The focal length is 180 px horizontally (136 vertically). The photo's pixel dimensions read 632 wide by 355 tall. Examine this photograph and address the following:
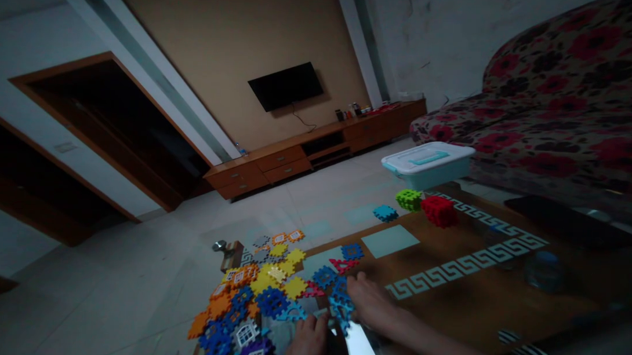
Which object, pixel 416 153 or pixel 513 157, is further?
pixel 513 157

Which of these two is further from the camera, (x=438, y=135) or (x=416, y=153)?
(x=438, y=135)

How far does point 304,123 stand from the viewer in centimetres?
215.3

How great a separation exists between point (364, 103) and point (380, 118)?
2.126 ft

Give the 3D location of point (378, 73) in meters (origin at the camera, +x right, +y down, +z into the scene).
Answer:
(0.766, -1.715, 2.158)

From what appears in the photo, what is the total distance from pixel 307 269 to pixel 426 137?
3.903ft

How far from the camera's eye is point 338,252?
21.06 inches

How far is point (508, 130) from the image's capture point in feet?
3.057

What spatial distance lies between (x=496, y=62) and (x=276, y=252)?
1.833m

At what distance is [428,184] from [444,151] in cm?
16.8

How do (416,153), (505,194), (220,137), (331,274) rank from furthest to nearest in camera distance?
(220,137) > (505,194) > (416,153) > (331,274)

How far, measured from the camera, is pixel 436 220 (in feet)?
1.649

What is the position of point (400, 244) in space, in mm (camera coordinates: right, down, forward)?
(216, 227, 514)

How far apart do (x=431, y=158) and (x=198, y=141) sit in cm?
215.7

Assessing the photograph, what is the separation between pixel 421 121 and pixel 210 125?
196.8cm

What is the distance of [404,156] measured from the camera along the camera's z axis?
2.346ft

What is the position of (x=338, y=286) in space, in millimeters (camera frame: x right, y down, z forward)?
(49, 323, 454)

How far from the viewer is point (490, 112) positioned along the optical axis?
1102mm

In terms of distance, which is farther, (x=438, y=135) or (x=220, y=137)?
(x=220, y=137)

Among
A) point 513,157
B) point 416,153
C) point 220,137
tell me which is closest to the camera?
point 416,153

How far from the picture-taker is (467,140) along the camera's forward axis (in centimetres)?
101.8

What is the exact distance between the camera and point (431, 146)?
0.732 meters

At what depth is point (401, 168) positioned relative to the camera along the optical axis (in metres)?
0.641
